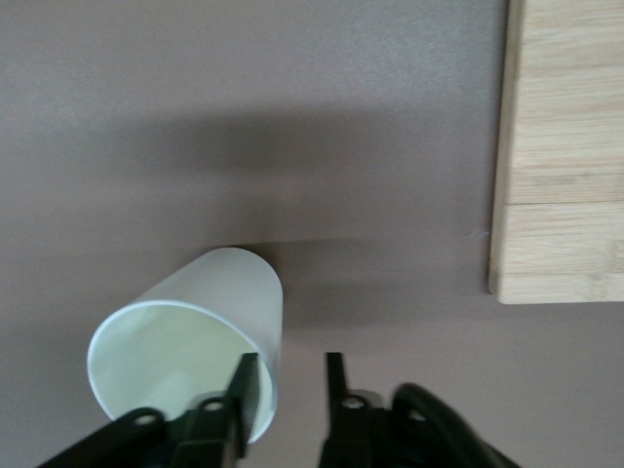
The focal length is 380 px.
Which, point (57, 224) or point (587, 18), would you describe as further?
point (57, 224)

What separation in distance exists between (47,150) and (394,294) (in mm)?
206

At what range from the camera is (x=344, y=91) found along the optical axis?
18.1 cm

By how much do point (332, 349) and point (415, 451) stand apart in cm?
13.1

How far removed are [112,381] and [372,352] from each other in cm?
14.0

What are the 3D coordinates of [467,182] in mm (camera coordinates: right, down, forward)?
(78, -27, 191)

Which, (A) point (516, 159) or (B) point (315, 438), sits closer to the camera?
(A) point (516, 159)

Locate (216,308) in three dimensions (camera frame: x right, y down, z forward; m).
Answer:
(-0.036, 0.027, 0.139)

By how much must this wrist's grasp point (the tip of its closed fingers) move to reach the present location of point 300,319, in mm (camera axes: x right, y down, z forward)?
(3, -10, 61)

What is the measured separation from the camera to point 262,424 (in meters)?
0.148

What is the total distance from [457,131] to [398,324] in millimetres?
112

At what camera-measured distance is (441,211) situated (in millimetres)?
197

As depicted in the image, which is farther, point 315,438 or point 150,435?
point 315,438

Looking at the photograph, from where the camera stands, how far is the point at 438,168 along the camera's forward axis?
190 mm

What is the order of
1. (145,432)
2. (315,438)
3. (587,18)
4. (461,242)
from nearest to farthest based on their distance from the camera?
(145,432) < (587,18) < (461,242) < (315,438)

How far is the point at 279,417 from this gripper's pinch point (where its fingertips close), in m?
0.107

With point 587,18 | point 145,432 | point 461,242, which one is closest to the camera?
point 145,432

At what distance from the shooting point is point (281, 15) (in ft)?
0.564

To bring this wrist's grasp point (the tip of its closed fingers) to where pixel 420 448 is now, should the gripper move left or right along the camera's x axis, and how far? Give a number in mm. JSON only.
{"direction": "right", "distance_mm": 39}

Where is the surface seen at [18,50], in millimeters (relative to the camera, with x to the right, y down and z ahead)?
(-146, -92, 185)

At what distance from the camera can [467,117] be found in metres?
0.181

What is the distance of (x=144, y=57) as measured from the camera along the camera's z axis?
7.16 inches

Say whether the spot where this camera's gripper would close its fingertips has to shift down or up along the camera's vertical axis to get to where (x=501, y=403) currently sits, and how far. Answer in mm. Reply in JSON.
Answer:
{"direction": "down", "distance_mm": 45}

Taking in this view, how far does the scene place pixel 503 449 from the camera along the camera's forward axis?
0.247 m

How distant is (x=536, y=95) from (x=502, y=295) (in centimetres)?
9.8

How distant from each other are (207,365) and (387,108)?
0.517ft

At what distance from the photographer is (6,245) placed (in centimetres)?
22.2
